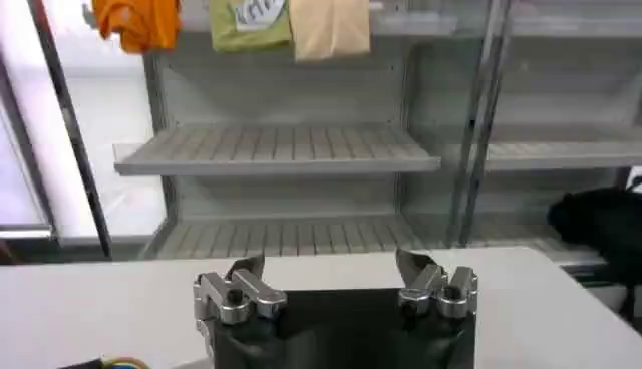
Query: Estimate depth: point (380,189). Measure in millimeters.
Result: roughly 1347 mm
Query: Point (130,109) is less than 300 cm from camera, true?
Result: yes
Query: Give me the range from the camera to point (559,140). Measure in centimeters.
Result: roughly 116 cm
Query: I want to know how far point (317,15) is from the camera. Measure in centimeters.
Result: roughly 79 cm
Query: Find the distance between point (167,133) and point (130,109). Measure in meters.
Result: roughly 0.23 m
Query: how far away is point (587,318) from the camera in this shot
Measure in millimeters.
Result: roughly 329 mm
